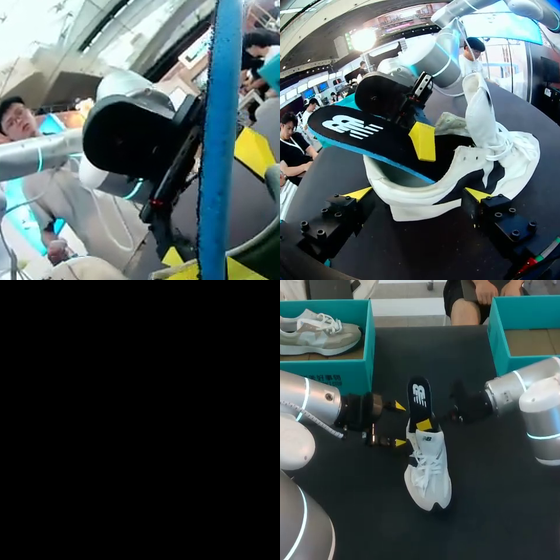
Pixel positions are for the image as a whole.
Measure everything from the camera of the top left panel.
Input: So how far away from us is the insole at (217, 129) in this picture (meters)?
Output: About 0.058 meters.
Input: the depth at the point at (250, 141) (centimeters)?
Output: It's 12.3 centimeters away.
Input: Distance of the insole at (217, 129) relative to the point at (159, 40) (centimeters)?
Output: ~751.6 centimeters
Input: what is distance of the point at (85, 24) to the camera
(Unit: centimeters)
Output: 521.5 centimeters from the camera.
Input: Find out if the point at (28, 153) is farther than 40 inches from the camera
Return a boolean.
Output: false
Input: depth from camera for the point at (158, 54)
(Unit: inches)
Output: It's about 285.4 inches away.
